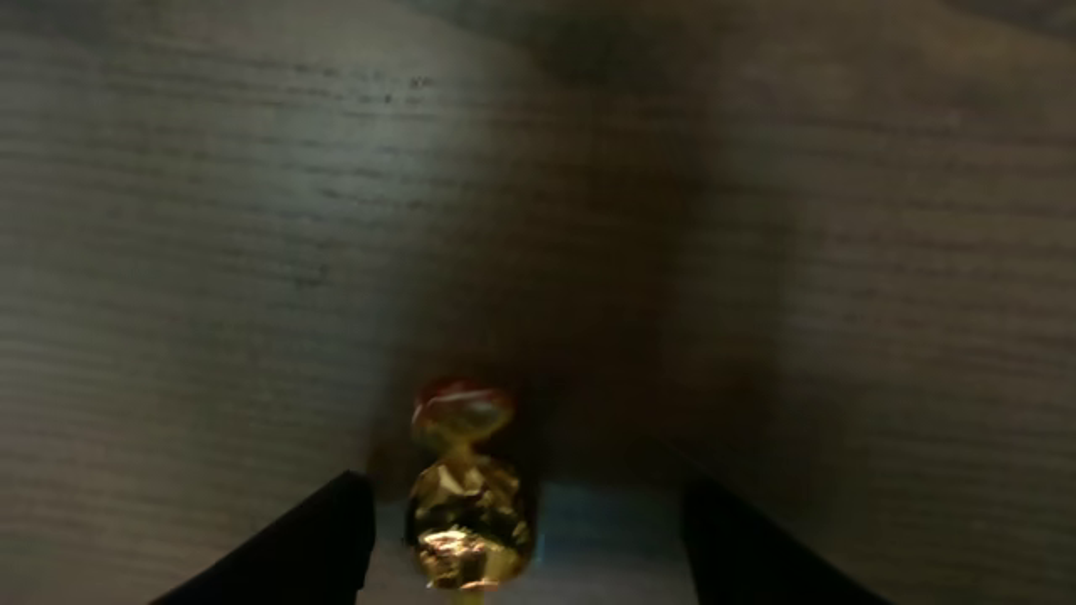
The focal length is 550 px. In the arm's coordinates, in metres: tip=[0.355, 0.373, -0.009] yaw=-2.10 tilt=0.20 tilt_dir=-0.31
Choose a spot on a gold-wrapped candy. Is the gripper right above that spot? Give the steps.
Gold-wrapped candy: at (468, 528)
Going straight down, the gripper lands at: (536, 476)
Gap right in the picture: about -0.010 m
Gap up in the picture: about 0.000 m
Picture right, in the arm's axes = (cos(yaw), sin(yaw)) = (cos(-2.10), sin(-2.10)) = (-0.505, -0.863)
Picture up, in the arm's axes = (-sin(yaw), cos(yaw)) = (0.863, -0.505)
Move = gap right * picture right + gap up * picture up = -0.010 * (-0.505, -0.863) + 0.000 * (0.863, -0.505) = (0.005, 0.009) m
Goal = tip + move = (0.355, 0.373) + (0.005, 0.009) = (0.360, 0.382) m
Distance to move = sqrt(0.005^2 + 0.009^2) = 0.010 m
Lined up (within 0.02 m)? 0.010 < 0.02, so yes
